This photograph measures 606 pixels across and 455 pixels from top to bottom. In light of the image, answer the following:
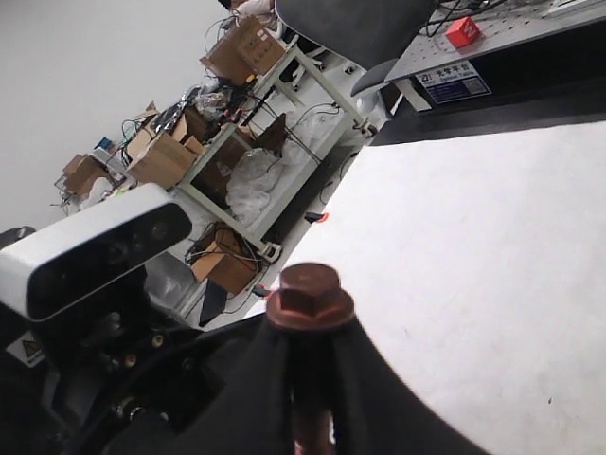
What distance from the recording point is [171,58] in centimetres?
320.1

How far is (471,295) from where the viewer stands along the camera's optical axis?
45.3 cm

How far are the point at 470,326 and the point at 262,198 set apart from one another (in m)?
2.04

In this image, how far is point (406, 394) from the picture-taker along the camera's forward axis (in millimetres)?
81

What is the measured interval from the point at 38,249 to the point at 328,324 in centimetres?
13.8

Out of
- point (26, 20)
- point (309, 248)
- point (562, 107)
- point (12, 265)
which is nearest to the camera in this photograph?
point (12, 265)

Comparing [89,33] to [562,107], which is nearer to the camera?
[562,107]

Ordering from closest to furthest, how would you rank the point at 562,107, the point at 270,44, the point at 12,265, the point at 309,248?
the point at 12,265 → the point at 562,107 → the point at 309,248 → the point at 270,44

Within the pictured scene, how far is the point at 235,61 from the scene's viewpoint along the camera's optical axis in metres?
2.23

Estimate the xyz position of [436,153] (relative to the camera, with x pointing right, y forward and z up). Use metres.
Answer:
(0.182, 0.657, 0.077)

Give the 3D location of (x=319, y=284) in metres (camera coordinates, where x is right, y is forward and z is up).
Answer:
(0.003, 0.102, -0.017)

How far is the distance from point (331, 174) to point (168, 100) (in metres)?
1.46

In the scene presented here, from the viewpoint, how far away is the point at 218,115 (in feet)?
7.19

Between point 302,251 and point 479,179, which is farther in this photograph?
point 302,251

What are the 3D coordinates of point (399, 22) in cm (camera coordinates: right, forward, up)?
(24.8, 125.9, 49.9)

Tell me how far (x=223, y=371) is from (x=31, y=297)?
0.10 m

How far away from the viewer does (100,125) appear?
308.2cm

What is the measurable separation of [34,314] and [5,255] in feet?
0.09

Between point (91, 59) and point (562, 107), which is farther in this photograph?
point (91, 59)

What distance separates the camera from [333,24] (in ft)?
4.30

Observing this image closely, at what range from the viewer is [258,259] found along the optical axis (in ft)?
8.09

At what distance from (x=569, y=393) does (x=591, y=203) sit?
178mm

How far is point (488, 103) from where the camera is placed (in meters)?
0.65
